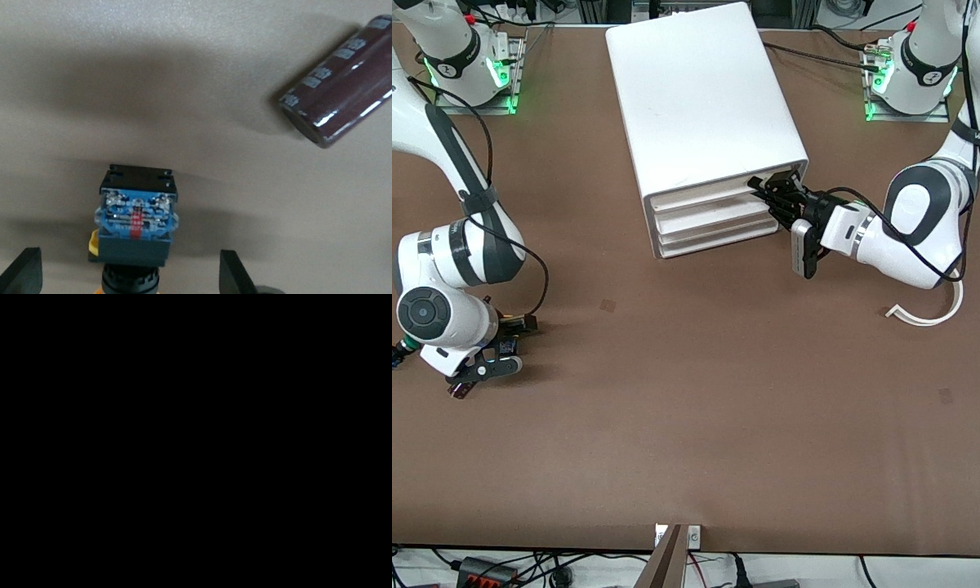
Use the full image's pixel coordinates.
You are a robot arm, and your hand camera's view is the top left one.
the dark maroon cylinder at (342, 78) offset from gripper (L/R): Right 0.087 meters.
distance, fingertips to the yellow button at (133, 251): 0.028 meters.
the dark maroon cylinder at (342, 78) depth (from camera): 0.121 meters.
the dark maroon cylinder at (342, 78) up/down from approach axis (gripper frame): Up 0.091 meters.
